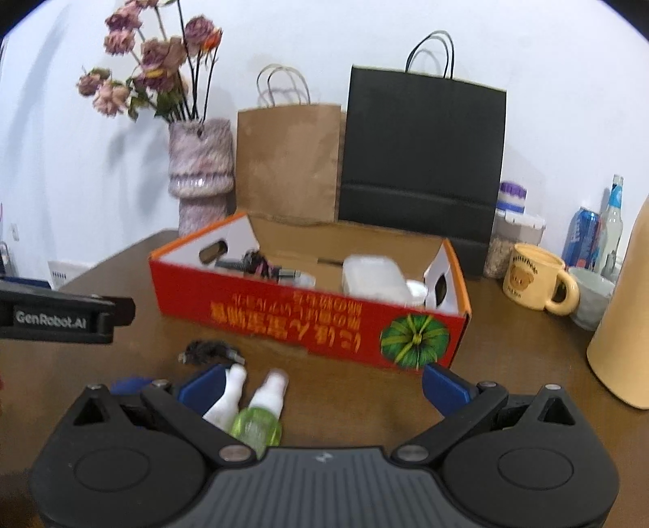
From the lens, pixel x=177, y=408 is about 7.1 centimetres away.
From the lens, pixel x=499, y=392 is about 7.9 centimetres away.
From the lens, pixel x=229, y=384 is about 21.1 centimetres away.
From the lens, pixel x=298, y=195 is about 50.7 centimetres away.
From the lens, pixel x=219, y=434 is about 6.2 centimetres away.
